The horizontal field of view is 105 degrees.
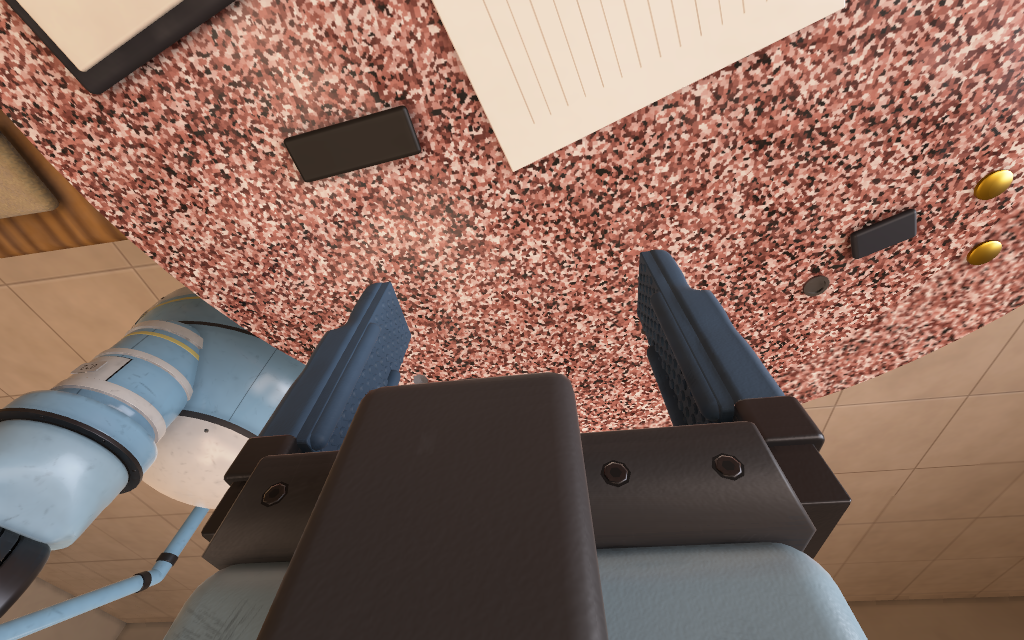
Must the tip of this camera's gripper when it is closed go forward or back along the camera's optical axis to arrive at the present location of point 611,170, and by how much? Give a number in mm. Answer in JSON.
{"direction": "forward", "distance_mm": 244}

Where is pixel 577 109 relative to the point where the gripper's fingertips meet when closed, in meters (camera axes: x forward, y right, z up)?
(0.210, 0.059, 0.186)

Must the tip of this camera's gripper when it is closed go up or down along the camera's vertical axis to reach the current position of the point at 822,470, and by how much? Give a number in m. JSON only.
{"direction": "down", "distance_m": 0.036}

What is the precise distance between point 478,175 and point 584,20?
159 millimetres

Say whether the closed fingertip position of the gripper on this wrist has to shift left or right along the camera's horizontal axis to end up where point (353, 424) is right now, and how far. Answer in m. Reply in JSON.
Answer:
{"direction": "left", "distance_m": 0.023}

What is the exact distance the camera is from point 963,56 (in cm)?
34.0

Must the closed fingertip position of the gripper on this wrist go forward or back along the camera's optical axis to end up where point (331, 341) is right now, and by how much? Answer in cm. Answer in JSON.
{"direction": "back", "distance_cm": 3.2}

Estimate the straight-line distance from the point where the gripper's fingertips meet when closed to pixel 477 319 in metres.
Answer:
0.359

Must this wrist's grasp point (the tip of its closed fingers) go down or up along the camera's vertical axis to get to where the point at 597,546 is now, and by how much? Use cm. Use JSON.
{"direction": "down", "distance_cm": 4.3}

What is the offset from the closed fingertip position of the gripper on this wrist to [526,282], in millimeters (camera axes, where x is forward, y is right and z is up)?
(322, 16, 36)

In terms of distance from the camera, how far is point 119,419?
0.542 metres

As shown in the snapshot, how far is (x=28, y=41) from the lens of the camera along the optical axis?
13.75 inches

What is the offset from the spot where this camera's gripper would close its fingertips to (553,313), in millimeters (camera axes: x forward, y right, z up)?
(348, 51, -1)

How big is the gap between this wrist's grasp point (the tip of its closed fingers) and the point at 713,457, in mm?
103

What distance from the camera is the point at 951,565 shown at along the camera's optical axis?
7.974ft

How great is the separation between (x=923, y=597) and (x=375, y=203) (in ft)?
13.951

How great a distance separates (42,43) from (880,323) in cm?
93.0

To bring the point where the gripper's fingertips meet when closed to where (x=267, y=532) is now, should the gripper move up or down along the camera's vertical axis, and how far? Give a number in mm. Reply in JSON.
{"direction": "down", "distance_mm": 45}

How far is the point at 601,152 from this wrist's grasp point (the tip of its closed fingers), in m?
0.294

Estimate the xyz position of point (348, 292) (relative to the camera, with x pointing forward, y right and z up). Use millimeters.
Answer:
(495, -204, 34)
